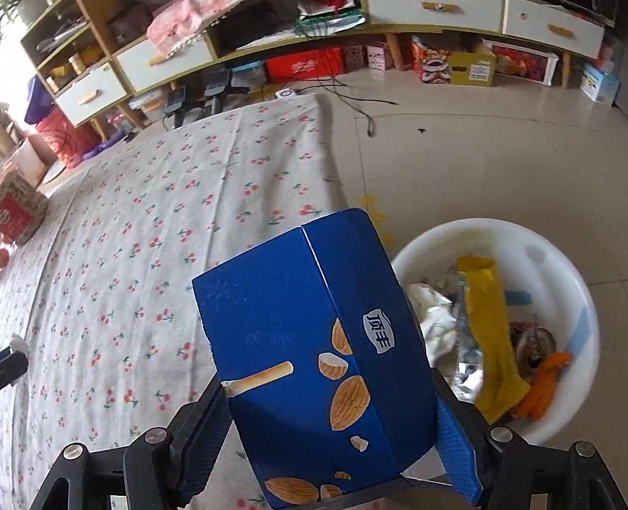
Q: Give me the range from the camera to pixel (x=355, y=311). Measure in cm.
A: about 9.2 cm
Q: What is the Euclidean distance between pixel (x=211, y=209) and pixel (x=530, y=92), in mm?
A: about 1233 mm
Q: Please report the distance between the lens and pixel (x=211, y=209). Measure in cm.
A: about 28.9 cm
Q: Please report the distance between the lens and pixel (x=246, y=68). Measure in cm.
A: about 101.0 cm
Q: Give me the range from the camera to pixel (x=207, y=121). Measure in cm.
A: about 39.2 cm
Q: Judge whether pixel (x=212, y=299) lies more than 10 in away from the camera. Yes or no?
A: no
